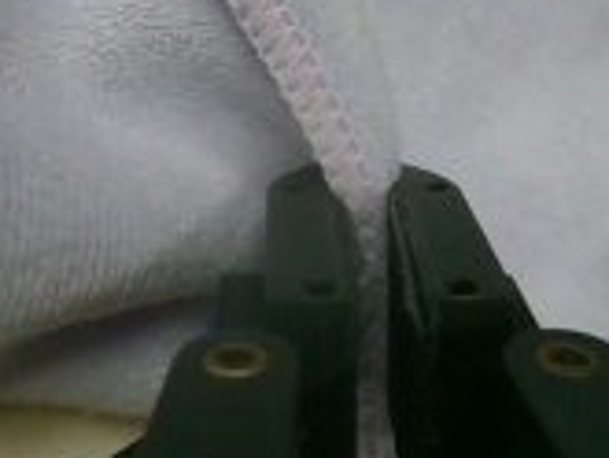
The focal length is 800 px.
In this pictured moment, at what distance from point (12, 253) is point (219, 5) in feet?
0.156

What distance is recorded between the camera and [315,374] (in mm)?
78

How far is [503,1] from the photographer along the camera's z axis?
0.518 ft

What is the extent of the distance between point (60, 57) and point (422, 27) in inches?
2.79

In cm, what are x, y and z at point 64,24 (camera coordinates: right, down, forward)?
(-3.2, -2.7, 10.5)

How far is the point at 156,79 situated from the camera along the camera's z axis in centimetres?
10.5

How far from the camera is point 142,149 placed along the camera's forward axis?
98 mm

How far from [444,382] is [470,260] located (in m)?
0.013

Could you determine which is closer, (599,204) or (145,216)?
(145,216)

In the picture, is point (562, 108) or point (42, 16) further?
point (562, 108)

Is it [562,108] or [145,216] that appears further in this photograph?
[562,108]

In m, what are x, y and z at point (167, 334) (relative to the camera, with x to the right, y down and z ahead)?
(-0.017, 0.013, 0.098)

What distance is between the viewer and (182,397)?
0.067 meters

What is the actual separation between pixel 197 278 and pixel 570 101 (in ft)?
0.287

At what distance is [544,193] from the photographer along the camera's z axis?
0.435ft

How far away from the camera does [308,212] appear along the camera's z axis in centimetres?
9.2

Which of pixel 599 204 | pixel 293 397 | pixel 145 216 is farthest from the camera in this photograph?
pixel 599 204

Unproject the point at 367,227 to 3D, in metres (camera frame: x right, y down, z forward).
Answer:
(0.007, 0.000, 0.097)

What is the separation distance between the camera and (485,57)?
0.149 metres

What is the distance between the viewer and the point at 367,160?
9.8cm

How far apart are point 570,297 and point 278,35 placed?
0.058 metres

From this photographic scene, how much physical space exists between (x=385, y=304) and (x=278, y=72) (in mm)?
32

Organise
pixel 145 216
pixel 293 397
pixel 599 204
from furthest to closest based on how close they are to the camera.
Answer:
1. pixel 599 204
2. pixel 145 216
3. pixel 293 397
